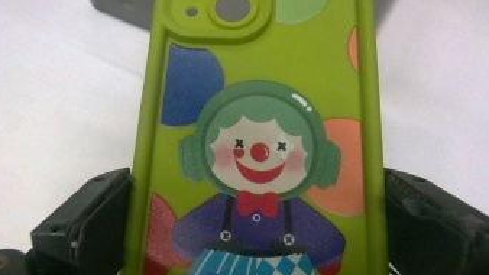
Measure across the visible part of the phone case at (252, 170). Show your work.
Actual size ~ 6.7 cm
Opposite edges: (133, 170), (382, 170)
Size in pixels = 382 - 133 = 249 px
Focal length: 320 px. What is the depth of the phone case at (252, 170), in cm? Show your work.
Distance = focal length * actual size / size in pixels = 320 * 6.7 / 249 = 8.6 cm
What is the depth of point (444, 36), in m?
0.249
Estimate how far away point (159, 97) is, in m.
0.093
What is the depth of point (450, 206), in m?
0.068
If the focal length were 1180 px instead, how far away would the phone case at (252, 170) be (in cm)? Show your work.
Distance = focal length * actual size / size in pixels = 1180 * 6.7 / 249 = 31.8 cm
